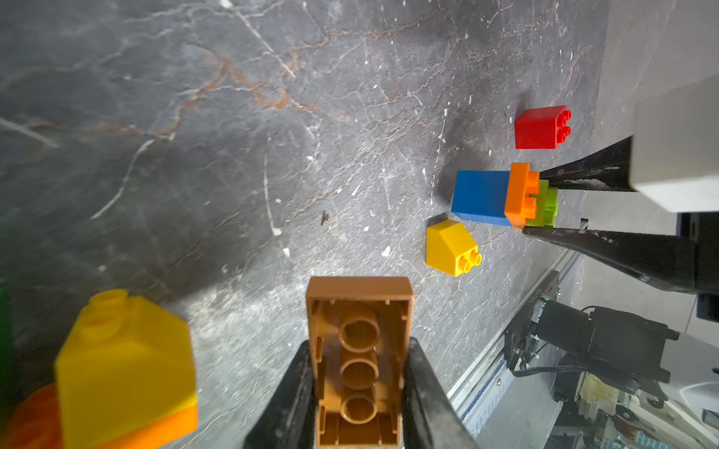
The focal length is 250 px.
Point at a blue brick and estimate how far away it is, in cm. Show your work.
Position in the image: (480, 188)
Opposite edges: (481, 222), (482, 171)
Span in pixels = sqrt((482 - 481)**2 + (222 - 171)**2) = 51 px
Actual span ~ 3.7 cm
Depth = focal length * actual span / span in pixels = 250 * 3.7 / 51 = 18.1 cm
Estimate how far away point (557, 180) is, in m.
0.179
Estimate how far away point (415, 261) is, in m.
0.205
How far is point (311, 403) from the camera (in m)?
0.078
